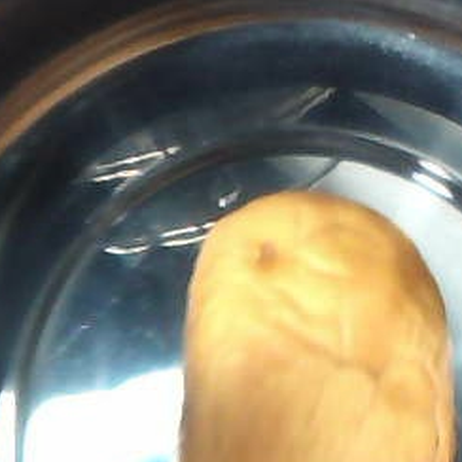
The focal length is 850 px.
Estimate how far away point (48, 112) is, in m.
0.180
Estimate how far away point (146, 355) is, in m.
0.205
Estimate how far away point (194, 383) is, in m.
0.147
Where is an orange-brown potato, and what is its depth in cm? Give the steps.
Pixel: (313, 434)
Edge pixels: (178, 426), (455, 426)
Span in the image = 455 − 178 = 277 px
Actual span ≈ 4.7 cm
Depth = focal length × actual span / span in the image = 850 × 4.7 / 277 = 14.4 cm
